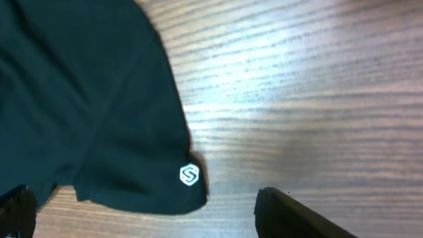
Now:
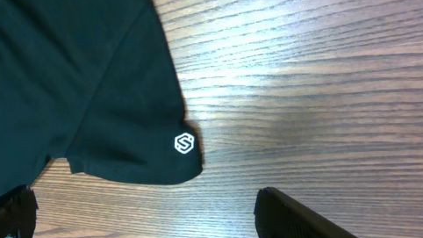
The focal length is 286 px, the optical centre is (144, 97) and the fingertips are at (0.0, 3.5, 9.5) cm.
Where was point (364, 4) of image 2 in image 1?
[361, 45]
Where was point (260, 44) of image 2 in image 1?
[262, 79]
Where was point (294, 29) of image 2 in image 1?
[295, 66]
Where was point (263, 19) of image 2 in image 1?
[265, 56]
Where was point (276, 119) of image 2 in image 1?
[278, 153]
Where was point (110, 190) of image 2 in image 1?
[115, 219]
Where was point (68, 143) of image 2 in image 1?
[75, 171]
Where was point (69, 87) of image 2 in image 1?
[78, 116]
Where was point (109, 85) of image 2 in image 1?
[116, 115]
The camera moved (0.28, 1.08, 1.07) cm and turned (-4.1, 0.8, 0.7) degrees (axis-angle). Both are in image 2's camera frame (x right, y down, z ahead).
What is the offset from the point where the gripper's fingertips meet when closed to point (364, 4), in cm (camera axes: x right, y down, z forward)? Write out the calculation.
In image 1: (361, 45)
Lens distortion: small
With the camera's turn undone = (361, 45) rotated by (4.1, -0.8, -0.7) degrees = (357, 22)
Shift in y = 22 - 4 = 18 px
Pixels from centre = 22 - 97 = -75 px
Depth = (focal length * move down - pixels from centre * move ahead) / shift = (286 * 1.08 - (-75) * 1.07) / 18 = (308.88 - (-80.25)) / 18 = 389.13 / 18 = 21.6 cm
Right of the camera ~ 16.9 cm
Down from the camera ~ -7.1 cm
From the fingertips = (right, down, depth) - fingertips = (16.9, -7.1, 21.6) - (0.0, 3.5, 9.5) = (16.9, -10.6, 12.1) cm
Between the fingers? no
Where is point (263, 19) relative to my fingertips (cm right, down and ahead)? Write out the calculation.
In image 1: (265, 56)
Lens distortion: small
With the camera's turn undone = (265, 56) rotated by (4.1, -0.8, -0.7) degrees = (261, 34)
Shift in y = 34 - 19 = 15 px
Pixels from centre = 34 - 97 = -63 px
Depth = (focal length * move down - pixels from centre * move ahead) / shift = (286 * 1.08 - (-63) * 1.07) / 15 = (308.88 - (-67.41)) / 15 = 376.29 / 15 = 25.1 cm
Right of the camera = (x - centre x) * depth / focal length = (263 - 144) * 25.1 / 286 = 10.4 cm
Down from the camera = (y - centre y) * depth / focal length = (19 - 97) * 25.1 / 286 = -6.8 cm
From the fingertips = (right, down, depth) - fingertips = (10.4, -6.8, 25.1) - (0.0, 3.5, 9.5) = (10.4, -10.3, 15.6) cm
Between the fingers? no
